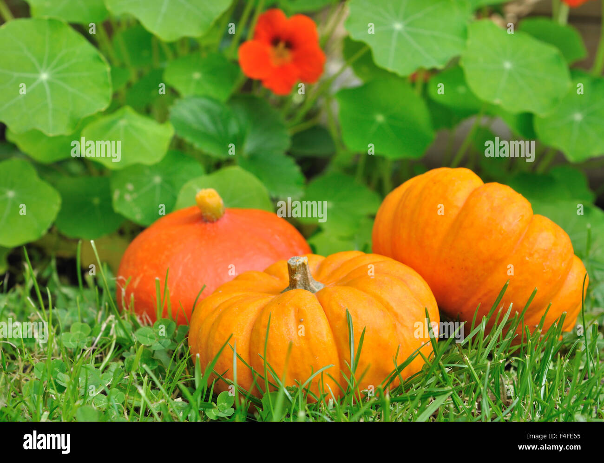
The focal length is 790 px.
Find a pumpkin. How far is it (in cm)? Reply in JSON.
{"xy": [317, 322], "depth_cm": 37.0}
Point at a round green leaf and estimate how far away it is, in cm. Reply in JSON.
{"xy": [513, 68], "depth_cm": 53.8}
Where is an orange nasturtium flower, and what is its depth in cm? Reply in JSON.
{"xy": [283, 51], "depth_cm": 54.9}
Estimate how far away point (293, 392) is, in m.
0.367
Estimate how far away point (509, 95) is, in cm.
52.5
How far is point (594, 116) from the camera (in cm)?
56.1
